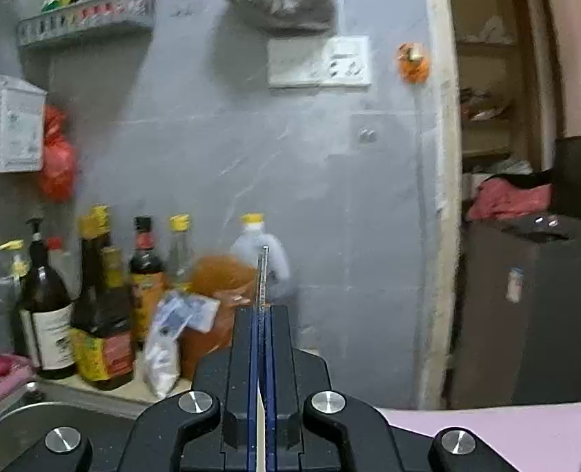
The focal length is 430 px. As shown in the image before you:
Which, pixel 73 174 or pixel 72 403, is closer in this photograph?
pixel 72 403

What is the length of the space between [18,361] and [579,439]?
86.1 centimetres

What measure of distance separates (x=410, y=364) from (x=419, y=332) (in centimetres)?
6.5

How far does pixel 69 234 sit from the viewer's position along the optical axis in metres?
0.793

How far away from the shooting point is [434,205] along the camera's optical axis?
2.318 feet

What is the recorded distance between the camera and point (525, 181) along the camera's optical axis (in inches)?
66.90

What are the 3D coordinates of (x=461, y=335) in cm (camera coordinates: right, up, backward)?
(69.2, -40.1, -157.6)

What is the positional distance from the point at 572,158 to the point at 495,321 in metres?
0.699

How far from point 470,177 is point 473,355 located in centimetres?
83.0

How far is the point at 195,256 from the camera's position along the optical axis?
0.754 meters

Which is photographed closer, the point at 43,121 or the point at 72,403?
the point at 72,403

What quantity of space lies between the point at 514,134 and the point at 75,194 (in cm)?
195.9

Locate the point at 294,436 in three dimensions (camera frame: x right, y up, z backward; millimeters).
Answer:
(1, -39, -75)

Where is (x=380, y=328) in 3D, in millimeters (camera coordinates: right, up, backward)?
(165, -169, -750)

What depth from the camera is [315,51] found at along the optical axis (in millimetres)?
667

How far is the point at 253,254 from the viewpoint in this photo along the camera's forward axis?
67.1cm

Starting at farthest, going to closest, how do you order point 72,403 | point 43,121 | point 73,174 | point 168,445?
point 73,174, point 43,121, point 72,403, point 168,445

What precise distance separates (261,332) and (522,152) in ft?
7.013

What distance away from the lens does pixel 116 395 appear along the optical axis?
22.69 inches

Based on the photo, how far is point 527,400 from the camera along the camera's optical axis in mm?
1111

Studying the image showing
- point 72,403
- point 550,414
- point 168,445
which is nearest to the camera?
point 168,445

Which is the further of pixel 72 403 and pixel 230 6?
pixel 230 6

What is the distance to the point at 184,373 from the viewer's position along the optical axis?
63.1cm
